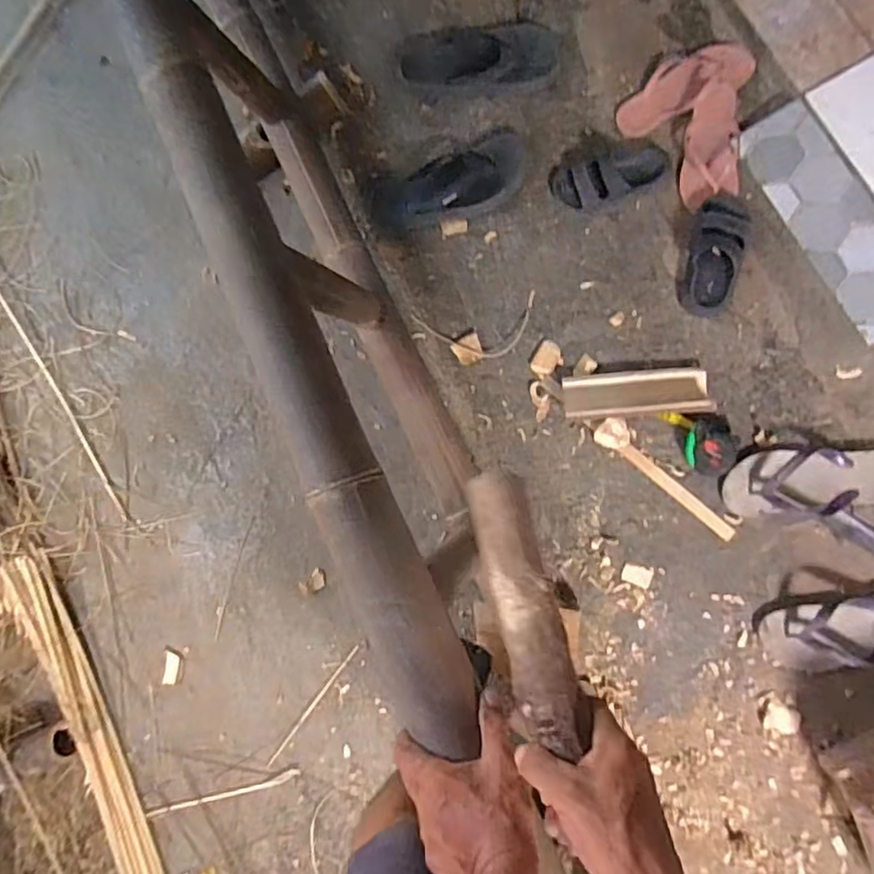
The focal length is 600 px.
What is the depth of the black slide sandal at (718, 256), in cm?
97.0
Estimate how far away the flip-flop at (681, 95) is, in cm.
102.5
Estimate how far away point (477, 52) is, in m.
1.055
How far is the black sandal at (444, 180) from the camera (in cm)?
109.3
